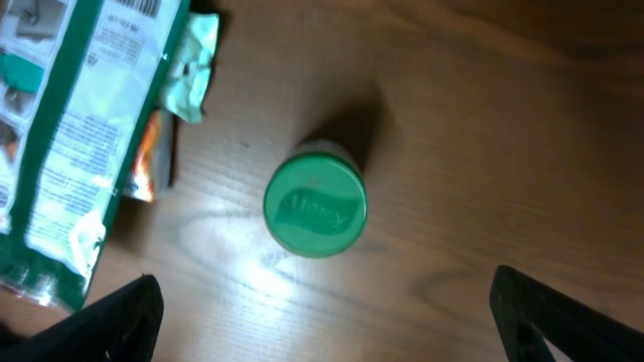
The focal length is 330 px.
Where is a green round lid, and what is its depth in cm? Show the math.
Pixel: (316, 192)
Edge pixels: (315, 153), (315, 256)
Span in pixels = 256 − 153 = 103 px
True span ≈ 6.4 cm
Depth = focal length × true span / span in pixels = 330 × 6.4 / 103 = 20.5 cm
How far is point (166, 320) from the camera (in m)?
0.322
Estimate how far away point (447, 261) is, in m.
0.296
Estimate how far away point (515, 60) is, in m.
0.255
